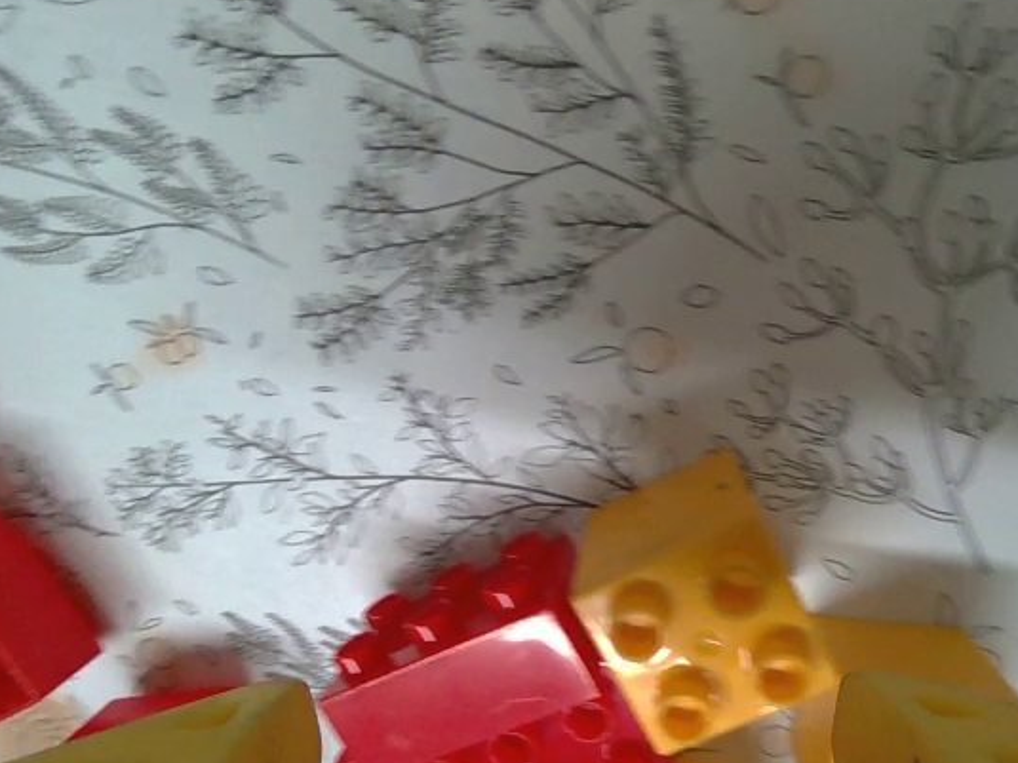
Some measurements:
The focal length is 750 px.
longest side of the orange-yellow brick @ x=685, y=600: 46 millimeters
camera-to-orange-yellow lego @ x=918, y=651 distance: 142 millimeters
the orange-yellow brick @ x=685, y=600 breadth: 30 millimeters
